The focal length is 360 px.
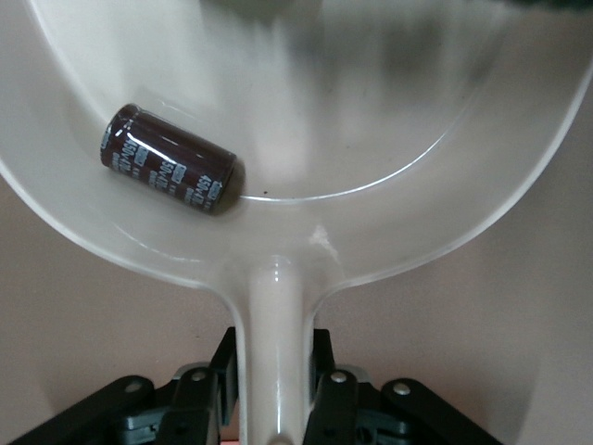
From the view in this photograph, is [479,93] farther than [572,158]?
No

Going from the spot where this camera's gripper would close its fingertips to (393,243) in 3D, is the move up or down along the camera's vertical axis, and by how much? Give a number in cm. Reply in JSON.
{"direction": "up", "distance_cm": 5.5}

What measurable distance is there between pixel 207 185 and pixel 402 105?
98 mm

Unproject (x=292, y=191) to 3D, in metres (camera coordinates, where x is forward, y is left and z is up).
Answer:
(0.181, 0.004, 0.018)

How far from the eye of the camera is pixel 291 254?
0.159m

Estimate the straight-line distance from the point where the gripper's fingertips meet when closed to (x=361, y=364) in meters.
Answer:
0.090

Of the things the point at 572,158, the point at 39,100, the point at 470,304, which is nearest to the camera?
the point at 39,100

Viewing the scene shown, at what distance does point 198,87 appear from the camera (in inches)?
6.48

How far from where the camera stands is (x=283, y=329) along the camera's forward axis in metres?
0.140

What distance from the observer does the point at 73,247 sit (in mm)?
196

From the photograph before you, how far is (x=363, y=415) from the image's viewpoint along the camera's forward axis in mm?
107

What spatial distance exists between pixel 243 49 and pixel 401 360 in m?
0.203

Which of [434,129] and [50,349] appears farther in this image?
[50,349]

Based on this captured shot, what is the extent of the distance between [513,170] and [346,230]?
2.85 inches

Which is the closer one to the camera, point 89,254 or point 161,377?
point 89,254

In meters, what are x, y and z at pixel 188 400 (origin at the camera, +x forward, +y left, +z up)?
(0.101, 0.031, -0.049)

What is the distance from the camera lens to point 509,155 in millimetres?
145

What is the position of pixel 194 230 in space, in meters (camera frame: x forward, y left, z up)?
(0.164, 0.048, -0.002)

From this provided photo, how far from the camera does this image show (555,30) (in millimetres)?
137

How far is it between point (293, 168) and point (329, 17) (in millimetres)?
68

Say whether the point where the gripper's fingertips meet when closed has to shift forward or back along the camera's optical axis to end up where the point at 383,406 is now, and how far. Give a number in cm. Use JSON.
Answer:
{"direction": "back", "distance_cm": 5.6}

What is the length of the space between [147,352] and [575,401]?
0.295 metres

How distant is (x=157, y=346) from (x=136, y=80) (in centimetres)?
15.5

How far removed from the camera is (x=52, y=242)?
0.194m

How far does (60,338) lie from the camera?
0.220 m

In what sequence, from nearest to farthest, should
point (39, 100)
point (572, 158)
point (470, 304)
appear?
point (39, 100)
point (572, 158)
point (470, 304)

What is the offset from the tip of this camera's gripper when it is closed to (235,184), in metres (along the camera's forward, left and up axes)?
(0.016, 0.022, 0.083)
